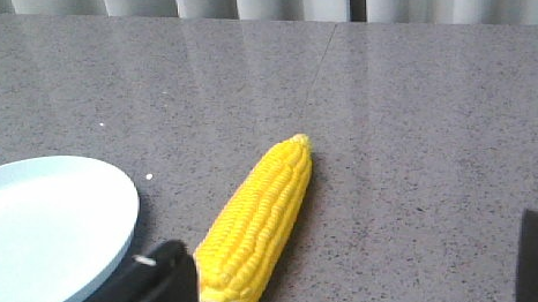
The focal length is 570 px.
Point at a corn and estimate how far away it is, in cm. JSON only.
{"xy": [236, 256], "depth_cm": 34.6}
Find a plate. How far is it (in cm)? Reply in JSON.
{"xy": [59, 212], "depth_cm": 44.9}
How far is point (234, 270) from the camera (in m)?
0.340
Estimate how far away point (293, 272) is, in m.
0.394
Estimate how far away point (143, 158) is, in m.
0.514
